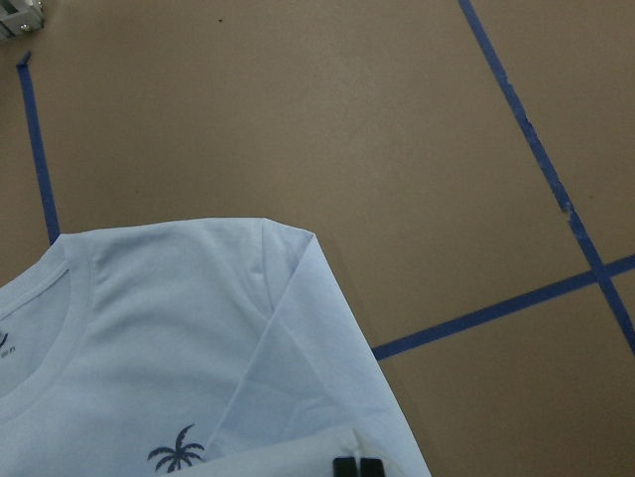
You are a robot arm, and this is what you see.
Check which of the spot at (427, 262) and the spot at (148, 28) is farther from the camera. The spot at (148, 28)
How far back from the lens is the spot at (611, 309)? Roughly is fine. 34 centimeters
camera to the spot at (607, 268) distance pls
Roughly is fine. 35 centimeters
Depth reading at the spot at (426, 187)? Roughly is fine. 37 centimeters
Work out how far the spot at (215, 349) is from the camera's viewpoint. Roughly is fine. 34 centimeters
What's the distance between the spot at (215, 349) and the spot at (427, 262)? Roughly is fine. 17 centimeters
